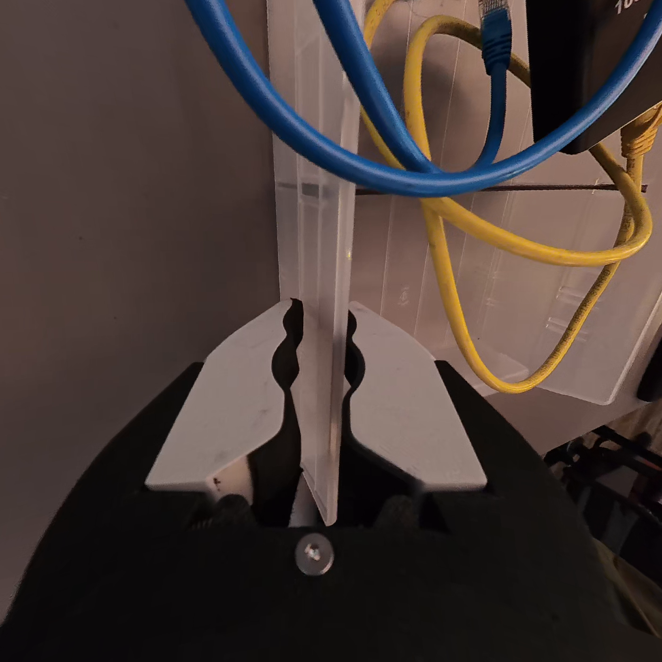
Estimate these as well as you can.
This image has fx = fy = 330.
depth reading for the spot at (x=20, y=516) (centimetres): 19
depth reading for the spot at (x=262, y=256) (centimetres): 19
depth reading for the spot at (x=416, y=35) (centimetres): 13
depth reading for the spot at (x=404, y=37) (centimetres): 17
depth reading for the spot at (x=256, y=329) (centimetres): 11
